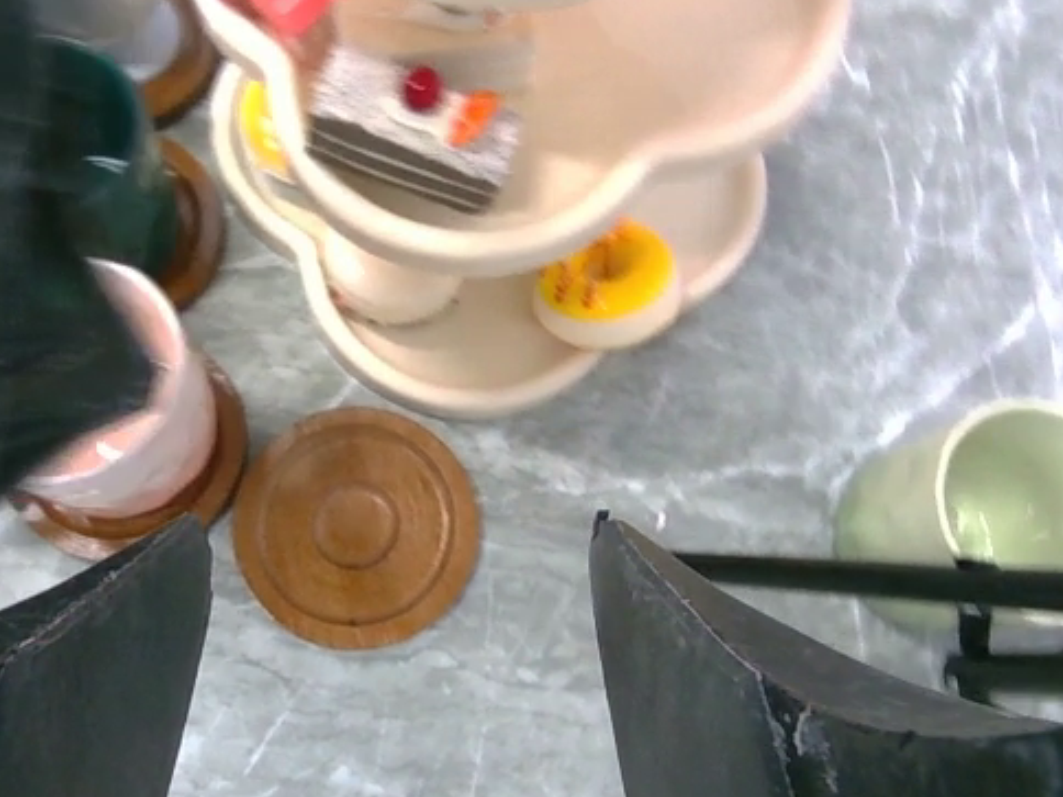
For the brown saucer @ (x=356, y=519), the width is 10.6 centimeters.
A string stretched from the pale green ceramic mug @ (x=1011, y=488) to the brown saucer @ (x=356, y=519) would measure 29.7 centimeters.
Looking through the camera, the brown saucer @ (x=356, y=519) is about 39.1 centimeters away.
